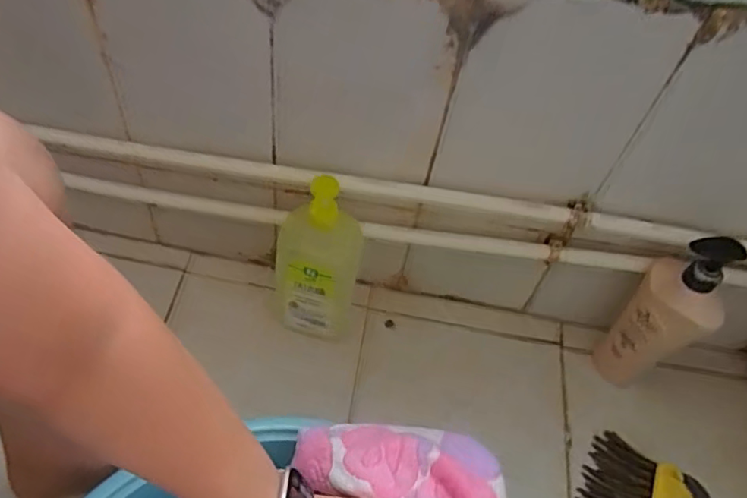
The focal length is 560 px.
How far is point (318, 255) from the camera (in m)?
0.735
